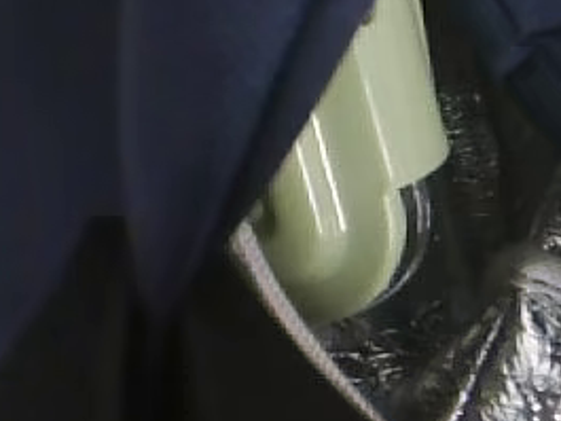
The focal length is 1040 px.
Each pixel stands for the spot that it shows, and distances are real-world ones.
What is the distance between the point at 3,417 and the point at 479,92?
0.171m

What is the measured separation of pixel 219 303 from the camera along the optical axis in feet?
0.325

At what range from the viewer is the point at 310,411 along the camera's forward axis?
0.272 ft

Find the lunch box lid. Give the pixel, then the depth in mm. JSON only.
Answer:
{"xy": [363, 170], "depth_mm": 183}

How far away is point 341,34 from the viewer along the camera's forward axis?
106 millimetres

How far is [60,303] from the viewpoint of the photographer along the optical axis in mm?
96

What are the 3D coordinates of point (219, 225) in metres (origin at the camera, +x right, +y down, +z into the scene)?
(-0.006, 0.002, 0.110)

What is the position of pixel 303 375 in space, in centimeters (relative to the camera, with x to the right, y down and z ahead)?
(0.2, 1.3, 8.8)

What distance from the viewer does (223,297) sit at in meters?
0.101

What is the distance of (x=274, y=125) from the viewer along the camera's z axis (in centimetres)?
10.8

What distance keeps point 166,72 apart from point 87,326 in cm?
3.1

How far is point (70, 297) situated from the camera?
9.7 cm

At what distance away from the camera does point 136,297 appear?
102 millimetres
